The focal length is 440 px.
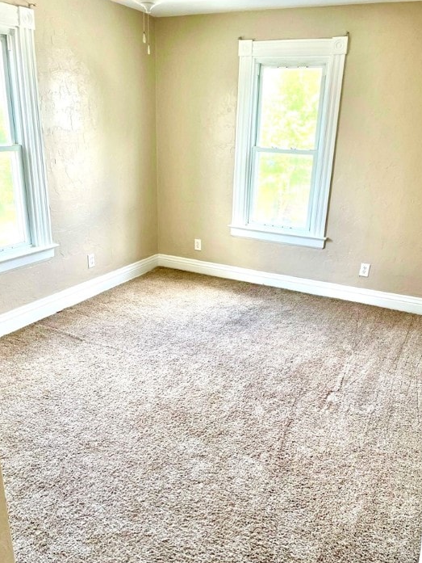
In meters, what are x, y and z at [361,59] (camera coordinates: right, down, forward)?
(1.19, -1.75, 3.42)

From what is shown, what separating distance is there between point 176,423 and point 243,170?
2588 mm

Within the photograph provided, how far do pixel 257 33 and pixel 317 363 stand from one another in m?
2.78

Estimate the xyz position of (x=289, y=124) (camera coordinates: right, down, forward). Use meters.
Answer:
(0.69, -1.38, 3.83)

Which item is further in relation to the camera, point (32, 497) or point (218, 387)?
point (218, 387)

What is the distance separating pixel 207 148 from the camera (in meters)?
4.23

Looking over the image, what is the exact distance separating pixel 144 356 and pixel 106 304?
100 centimetres

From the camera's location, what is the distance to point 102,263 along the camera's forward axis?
158 inches

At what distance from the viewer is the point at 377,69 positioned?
339cm

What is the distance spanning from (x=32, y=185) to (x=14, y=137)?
13.3 inches

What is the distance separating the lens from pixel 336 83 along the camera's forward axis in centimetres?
352

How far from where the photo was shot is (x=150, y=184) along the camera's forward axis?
4467mm

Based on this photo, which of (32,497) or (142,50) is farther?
(142,50)

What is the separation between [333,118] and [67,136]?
2.15m

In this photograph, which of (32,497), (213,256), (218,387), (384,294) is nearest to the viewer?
(32,497)

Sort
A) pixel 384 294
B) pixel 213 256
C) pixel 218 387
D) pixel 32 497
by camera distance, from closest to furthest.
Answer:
pixel 32 497 < pixel 218 387 < pixel 384 294 < pixel 213 256

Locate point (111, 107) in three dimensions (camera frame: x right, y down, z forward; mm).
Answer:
(-851, -1489, 3773)

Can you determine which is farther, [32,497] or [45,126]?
[45,126]

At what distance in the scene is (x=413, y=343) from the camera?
3.20m

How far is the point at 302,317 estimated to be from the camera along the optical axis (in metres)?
3.61

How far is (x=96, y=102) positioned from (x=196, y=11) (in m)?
1.19

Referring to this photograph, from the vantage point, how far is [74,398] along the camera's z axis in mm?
2470

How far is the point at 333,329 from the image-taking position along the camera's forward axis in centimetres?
342
